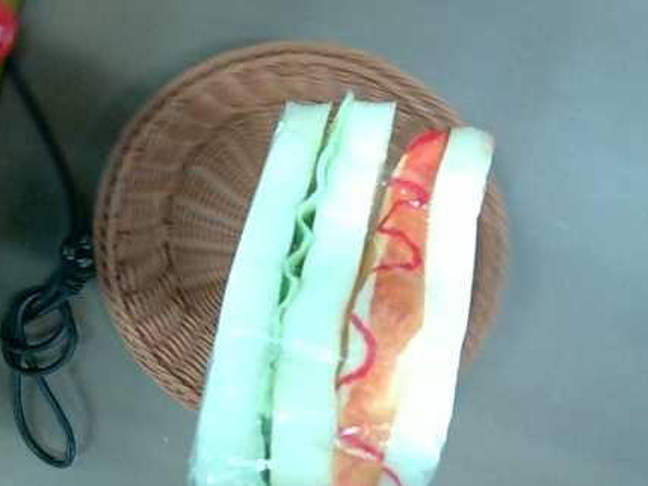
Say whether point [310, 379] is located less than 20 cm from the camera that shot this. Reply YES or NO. YES
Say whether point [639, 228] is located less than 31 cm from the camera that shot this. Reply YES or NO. NO
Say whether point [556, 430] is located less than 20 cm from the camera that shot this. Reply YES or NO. NO
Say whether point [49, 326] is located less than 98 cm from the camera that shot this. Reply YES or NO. YES
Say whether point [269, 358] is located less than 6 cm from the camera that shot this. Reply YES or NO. NO
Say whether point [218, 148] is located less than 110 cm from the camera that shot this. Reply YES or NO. YES
